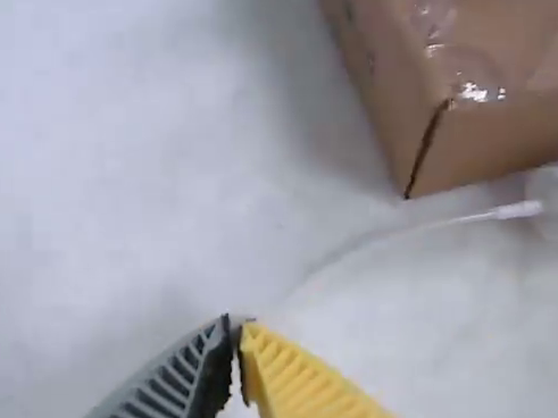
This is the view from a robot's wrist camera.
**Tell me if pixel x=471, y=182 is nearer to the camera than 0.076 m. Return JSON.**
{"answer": false}

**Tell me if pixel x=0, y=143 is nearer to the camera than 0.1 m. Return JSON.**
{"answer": false}

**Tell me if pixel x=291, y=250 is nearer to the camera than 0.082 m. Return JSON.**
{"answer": false}

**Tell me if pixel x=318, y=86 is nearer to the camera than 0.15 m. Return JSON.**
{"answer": false}

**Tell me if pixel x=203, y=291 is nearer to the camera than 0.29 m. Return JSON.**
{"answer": true}

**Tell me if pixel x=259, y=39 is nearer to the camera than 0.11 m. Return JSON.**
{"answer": false}

